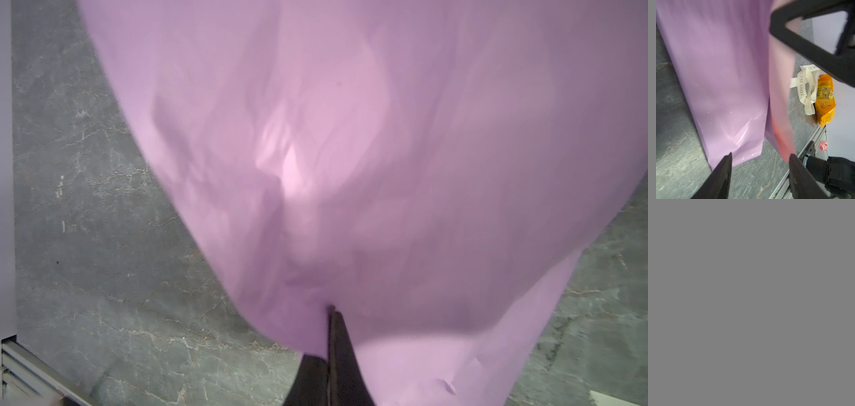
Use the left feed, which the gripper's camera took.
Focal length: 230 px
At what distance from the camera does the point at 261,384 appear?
Roughly 8.8 in from the viewpoint.

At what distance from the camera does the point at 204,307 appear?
Roughly 9.7 in from the viewpoint.

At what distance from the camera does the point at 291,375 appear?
Roughly 8.3 in from the viewpoint.

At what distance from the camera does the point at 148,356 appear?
Roughly 11.2 in from the viewpoint.

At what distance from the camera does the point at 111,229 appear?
Roughly 11.9 in from the viewpoint.

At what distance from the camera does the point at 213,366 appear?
Roughly 9.7 in from the viewpoint.

